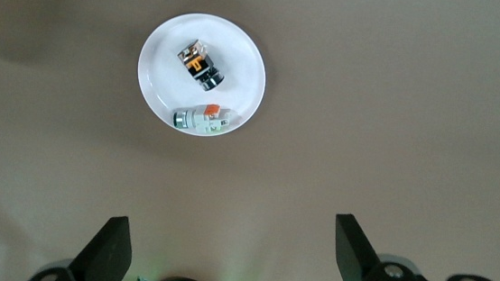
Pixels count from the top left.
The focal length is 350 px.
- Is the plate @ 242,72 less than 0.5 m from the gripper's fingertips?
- yes
